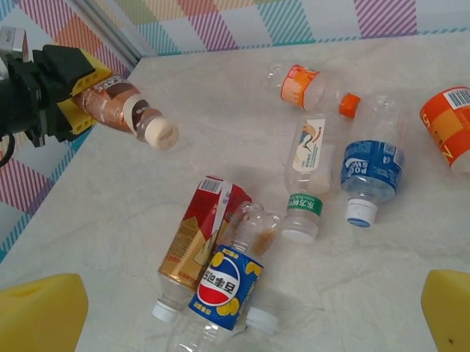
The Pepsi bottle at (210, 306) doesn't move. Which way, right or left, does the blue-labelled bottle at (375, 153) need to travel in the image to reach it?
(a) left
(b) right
a
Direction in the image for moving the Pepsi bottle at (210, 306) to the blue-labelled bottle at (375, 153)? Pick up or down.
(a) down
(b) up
b
